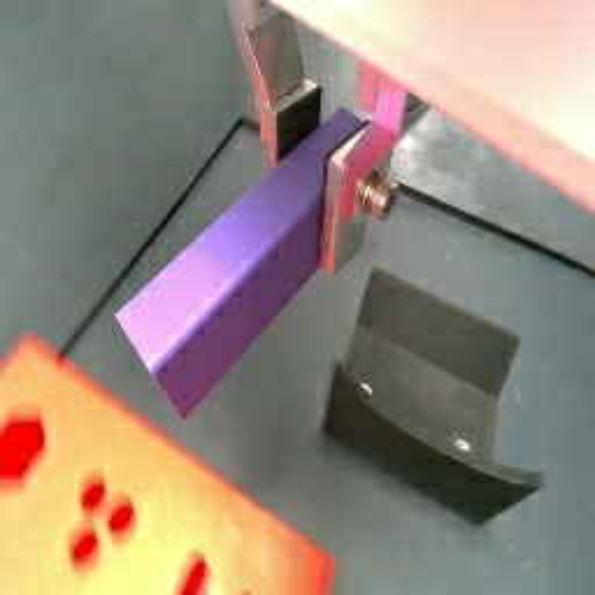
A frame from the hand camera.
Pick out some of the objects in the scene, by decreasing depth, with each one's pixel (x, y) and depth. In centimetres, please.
- black plastic bracket: [421, 377]; 29.2 cm
- orange board with holes: [96, 498]; 20.8 cm

